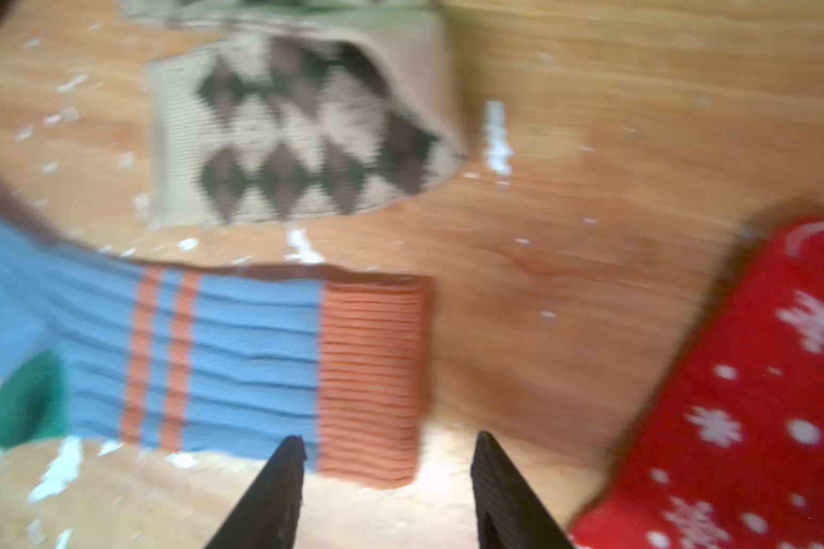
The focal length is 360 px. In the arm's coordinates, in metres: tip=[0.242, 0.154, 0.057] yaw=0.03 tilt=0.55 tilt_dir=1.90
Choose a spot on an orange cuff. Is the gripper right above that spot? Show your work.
Orange cuff: at (370, 381)
Spot straight below the gripper: (412, 399)
Gap right in the picture ≈ -0.017 m
Gap up in the picture ≈ 0.006 m
Picture right, in the arm's axes = (cos(yaw), sin(yaw)) = (cos(0.03), sin(0.03)) = (1.000, 0.030)
Picture up, in the arm's axes = (-sin(yaw), cos(yaw)) = (-0.030, 1.000)
Move = gap right · picture right + gap up · picture up = -0.017 · (1.000, 0.030) + 0.006 · (-0.030, 1.000) = (-0.017, 0.005) m
Target = tip + move = (0.242, 0.154) + (-0.017, 0.005) = (0.225, 0.159) m
Distance to move = √((-0.017)² + 0.005²) = 0.018 m
Lined up (within 0.02 m)? 0.018 < 0.02, so yes
